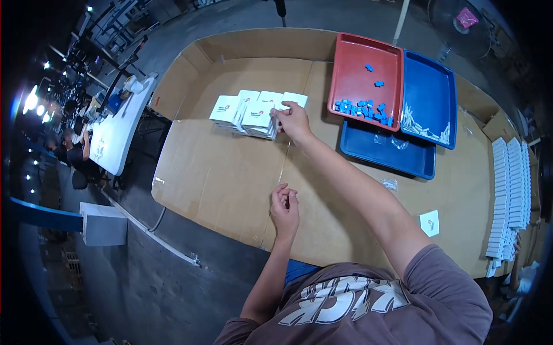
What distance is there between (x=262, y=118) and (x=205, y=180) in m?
0.310

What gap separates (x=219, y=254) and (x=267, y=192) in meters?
1.072

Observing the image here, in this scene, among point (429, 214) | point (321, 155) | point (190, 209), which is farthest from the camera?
point (190, 209)

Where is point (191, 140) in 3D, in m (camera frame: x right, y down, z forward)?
(-0.372, -0.153, 0.654)

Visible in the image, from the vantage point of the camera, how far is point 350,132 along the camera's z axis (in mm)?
546

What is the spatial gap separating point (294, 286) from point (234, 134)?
0.554 meters

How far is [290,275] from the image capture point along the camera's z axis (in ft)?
1.757

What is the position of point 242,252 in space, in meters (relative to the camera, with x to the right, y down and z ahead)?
(-0.308, 0.598, 1.303)

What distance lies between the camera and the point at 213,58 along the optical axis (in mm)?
697

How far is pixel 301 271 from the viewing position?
51.9 cm

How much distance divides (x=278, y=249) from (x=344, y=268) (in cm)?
18.4

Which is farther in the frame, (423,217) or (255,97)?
(255,97)

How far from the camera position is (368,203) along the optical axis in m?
0.331

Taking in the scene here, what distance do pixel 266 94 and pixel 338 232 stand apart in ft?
1.724

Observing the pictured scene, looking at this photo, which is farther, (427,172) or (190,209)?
(190,209)

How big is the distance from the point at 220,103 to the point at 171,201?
0.447 m

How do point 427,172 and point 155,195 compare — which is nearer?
point 427,172

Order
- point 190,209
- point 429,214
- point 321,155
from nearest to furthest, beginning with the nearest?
1. point 321,155
2. point 429,214
3. point 190,209

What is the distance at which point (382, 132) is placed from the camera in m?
0.526

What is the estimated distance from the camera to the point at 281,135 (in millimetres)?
587

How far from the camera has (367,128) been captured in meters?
0.538

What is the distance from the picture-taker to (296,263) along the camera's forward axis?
522 mm

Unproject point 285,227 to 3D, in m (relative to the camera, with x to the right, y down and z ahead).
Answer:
(0.010, 0.135, 0.465)
